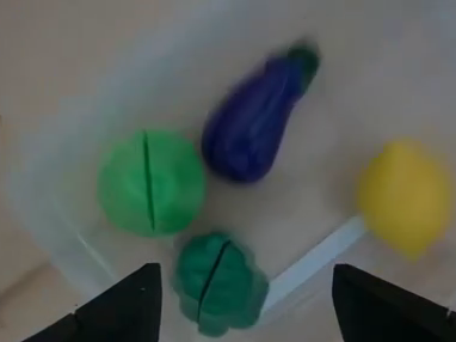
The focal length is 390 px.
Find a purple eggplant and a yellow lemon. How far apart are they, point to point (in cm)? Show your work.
Purple eggplant: at (253, 114), depth: about 16.8 cm
Yellow lemon: at (405, 197), depth: about 17.6 cm
Gap in the image plane: about 7.9 cm
Depth gap = 17.6 - 16.8 = 0.8 cm
Total distance = sqrt(gap in the image plane^2 + depth gap^2) = sqrt(7.9^2 + 0.8^2) = 7.9 cm
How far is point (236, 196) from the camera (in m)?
0.209
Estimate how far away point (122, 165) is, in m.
0.151
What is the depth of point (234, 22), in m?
0.193
